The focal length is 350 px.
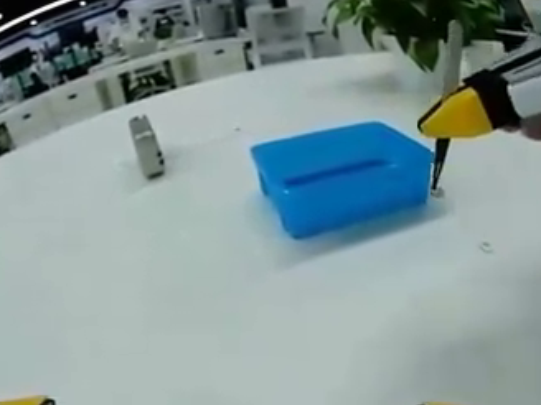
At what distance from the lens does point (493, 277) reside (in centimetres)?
24.2

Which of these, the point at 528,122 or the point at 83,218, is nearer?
the point at 528,122

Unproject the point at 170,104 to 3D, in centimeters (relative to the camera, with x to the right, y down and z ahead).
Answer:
(-25.3, -25.9, 85.3)

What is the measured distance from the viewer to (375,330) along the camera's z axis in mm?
221

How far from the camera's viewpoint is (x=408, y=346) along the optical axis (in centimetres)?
20.5

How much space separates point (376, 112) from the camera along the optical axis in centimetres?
59.8

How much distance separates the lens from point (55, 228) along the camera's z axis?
402mm

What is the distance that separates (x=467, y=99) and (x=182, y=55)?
281.5 cm

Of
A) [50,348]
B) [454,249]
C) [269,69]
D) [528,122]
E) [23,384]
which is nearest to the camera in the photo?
[528,122]

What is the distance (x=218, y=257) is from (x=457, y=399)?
0.749 ft

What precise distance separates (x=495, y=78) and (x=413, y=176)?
156mm

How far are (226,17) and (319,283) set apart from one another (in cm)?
340.1

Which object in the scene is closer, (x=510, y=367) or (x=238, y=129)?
(x=510, y=367)

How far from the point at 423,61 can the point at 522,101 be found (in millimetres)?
557

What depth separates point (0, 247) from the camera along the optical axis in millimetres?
381

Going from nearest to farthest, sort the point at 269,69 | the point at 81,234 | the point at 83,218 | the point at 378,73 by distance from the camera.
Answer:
the point at 81,234 < the point at 83,218 < the point at 378,73 < the point at 269,69

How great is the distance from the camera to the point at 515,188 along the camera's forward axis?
347 mm

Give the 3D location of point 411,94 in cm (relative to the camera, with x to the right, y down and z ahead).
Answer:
(30.8, -23.8, 69.0)

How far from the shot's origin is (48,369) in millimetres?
211

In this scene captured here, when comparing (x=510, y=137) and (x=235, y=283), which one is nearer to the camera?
(x=235, y=283)

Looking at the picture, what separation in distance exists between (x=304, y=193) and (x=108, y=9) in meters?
5.451

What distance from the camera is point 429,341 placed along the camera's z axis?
0.673 feet

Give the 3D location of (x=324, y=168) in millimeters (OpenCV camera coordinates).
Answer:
(64, -40, 411)
